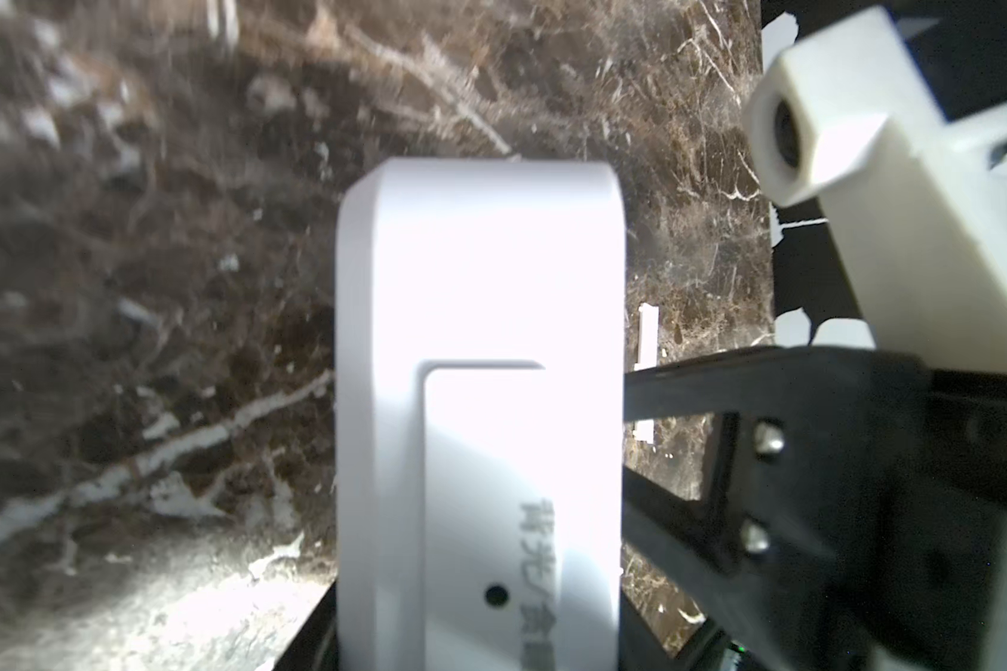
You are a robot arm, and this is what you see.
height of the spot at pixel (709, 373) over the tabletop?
Approximately 112 millimetres.
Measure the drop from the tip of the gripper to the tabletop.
Approximately 75 millimetres.
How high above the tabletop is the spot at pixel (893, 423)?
Approximately 142 millimetres.
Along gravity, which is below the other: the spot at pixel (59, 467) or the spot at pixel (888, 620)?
The spot at pixel (59, 467).
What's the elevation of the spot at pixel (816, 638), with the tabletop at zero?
Approximately 130 millimetres.
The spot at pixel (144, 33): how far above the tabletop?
Approximately 0 millimetres.
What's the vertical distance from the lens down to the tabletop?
Approximately 150 millimetres.
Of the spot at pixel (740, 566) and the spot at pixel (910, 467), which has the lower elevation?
The spot at pixel (740, 566).
